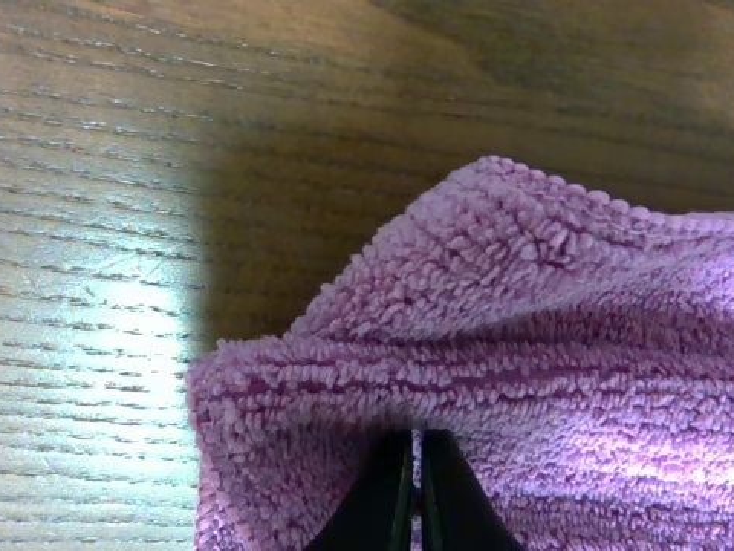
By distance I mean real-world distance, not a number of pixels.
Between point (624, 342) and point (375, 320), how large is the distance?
0.157 ft

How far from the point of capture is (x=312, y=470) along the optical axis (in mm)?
85

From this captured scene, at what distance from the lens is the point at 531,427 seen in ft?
0.287

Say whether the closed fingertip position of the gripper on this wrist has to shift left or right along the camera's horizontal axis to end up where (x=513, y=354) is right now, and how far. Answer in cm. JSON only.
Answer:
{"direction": "right", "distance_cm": 1.8}

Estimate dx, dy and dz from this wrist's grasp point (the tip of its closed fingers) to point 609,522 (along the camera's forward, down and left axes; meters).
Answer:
(0.003, 0.017, -0.042)

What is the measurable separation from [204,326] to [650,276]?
3.10 inches

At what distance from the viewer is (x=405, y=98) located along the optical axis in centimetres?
7.8

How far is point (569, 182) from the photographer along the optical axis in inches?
3.31

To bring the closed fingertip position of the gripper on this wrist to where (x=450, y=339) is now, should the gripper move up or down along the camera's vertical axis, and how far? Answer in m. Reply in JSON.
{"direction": "up", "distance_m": 0.023}

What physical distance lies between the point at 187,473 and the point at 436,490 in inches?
2.05

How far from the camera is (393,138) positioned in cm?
8.0

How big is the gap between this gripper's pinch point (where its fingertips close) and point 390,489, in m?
0.028

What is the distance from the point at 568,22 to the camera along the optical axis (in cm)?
7.6

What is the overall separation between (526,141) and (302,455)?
6.5cm

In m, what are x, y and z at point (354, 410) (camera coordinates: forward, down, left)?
(0.082, 0.022, 0.002)

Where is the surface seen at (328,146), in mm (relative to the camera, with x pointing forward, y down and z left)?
(79, -20, 6)

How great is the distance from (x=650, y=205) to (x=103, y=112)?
0.092 metres

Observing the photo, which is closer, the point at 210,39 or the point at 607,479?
the point at 210,39

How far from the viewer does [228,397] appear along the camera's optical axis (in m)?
0.079

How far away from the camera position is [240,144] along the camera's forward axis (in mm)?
78

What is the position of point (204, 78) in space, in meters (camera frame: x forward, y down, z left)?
(0.075, -0.029, 0.024)

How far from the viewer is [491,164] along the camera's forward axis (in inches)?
3.10
